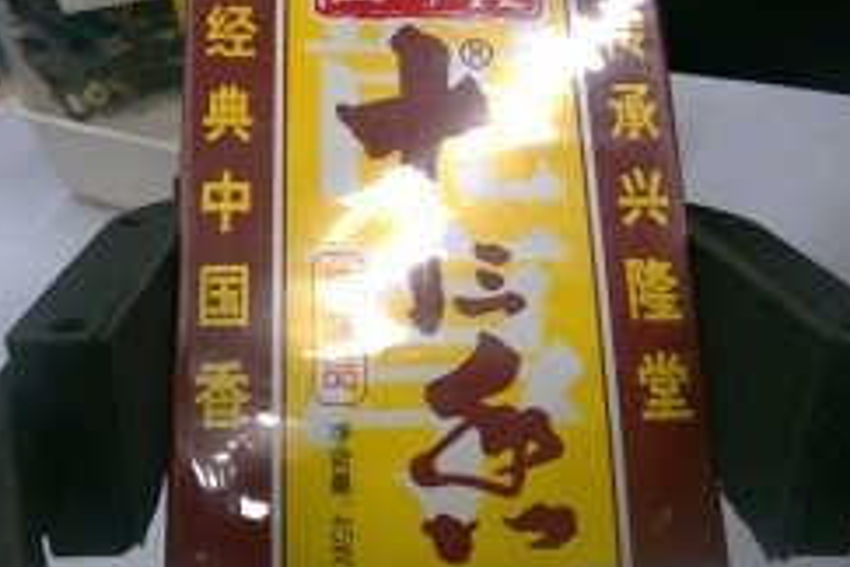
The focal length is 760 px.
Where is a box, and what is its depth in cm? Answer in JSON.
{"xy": [442, 400], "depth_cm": 7.4}
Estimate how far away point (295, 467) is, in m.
0.07
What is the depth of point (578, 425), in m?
0.07
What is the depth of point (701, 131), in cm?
36.4
